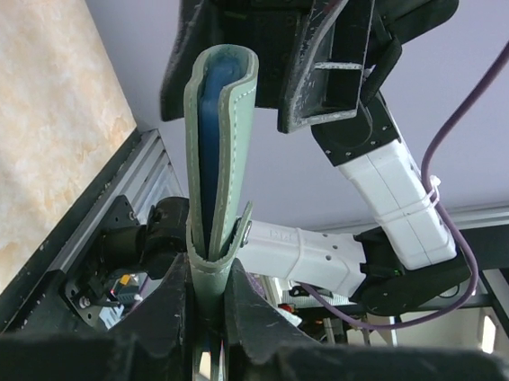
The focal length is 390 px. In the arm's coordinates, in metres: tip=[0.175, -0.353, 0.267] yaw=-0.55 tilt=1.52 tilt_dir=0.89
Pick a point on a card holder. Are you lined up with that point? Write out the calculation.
Card holder: pixel (220, 162)
Going straight down, the gripper lands: left of the picture
Error right in the picture ≈ -0.055 m (as if seen from straight overhead; perspective puts the point's pixel right of the landing spot)
Error up in the picture ≈ 0.000 m
Picture right, in the arm's axes = (cos(yaw), sin(yaw)) = (cos(-0.55), sin(-0.55)) = (0.853, -0.523)
Picture up, in the arm's axes = (-sin(yaw), cos(yaw)) = (0.523, 0.853)
Move = error right × picture right + error up × picture up = -0.055 × (0.853, -0.523) + 0.000 × (0.523, 0.853) = (-0.047, 0.029) m
Target = tip + move = (0.175, -0.353) + (-0.047, 0.029) = (0.128, -0.324) m
Distance to move = √((-0.047)² + 0.029²) = 0.055 m
Lined up (within 0.02 m)? 0.055 ≥ 0.02, so no
